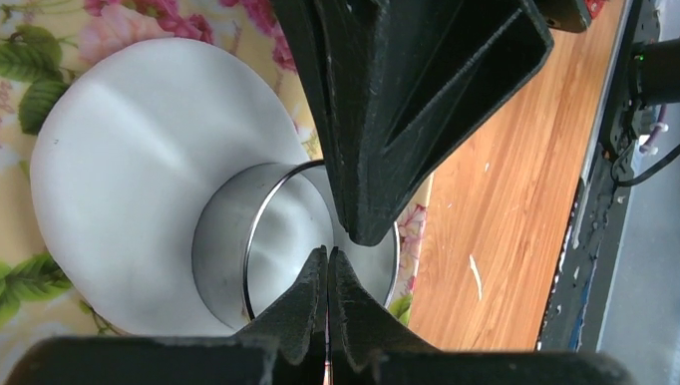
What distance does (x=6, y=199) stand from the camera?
11.5 cm

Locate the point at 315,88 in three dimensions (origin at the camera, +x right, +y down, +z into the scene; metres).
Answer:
(-0.006, -0.027, 0.112)

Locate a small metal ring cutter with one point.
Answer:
[225,253]

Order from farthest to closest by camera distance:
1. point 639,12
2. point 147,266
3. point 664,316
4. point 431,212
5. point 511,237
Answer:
1. point 664,316
2. point 639,12
3. point 511,237
4. point 431,212
5. point 147,266

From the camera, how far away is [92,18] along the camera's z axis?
0.418ft

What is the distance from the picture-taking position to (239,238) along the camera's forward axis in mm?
134

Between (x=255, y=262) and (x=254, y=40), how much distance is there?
83 mm

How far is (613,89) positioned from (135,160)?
1.502ft

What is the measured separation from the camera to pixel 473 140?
273 millimetres

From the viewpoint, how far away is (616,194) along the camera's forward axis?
1.437 feet

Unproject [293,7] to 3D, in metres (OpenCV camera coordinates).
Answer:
(-0.011, -0.043, 0.102)

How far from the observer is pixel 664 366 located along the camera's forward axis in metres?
0.606

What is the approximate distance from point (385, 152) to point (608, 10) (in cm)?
42.3

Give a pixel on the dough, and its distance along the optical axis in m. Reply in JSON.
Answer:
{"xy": [131, 164], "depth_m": 0.124}

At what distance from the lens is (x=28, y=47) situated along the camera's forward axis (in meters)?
0.117

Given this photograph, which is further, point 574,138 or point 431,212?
point 574,138

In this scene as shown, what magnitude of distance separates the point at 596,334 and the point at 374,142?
42.0cm

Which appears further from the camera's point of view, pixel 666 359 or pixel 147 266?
pixel 666 359

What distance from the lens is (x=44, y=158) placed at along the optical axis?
0.358 ft
